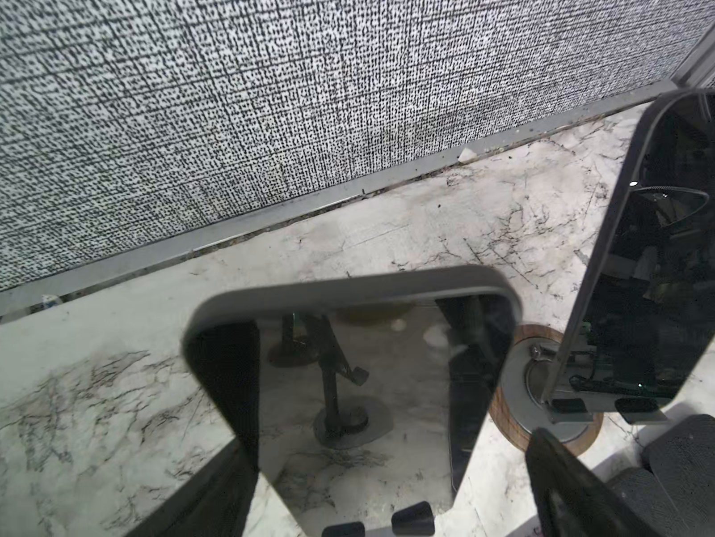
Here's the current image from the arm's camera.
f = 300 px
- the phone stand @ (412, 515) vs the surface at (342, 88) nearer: The phone stand @ (412, 515)
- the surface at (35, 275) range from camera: 0.298 meters
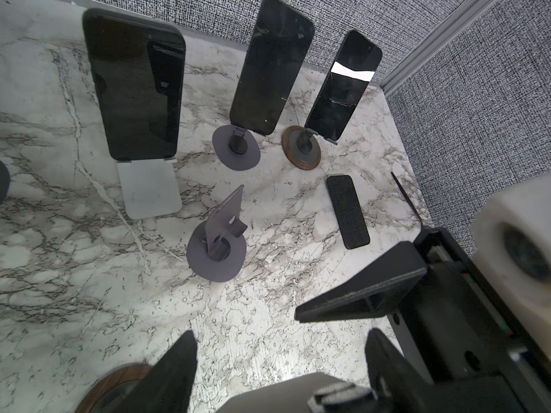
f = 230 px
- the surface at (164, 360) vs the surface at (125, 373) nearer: The surface at (164, 360)
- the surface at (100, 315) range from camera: 0.252 meters
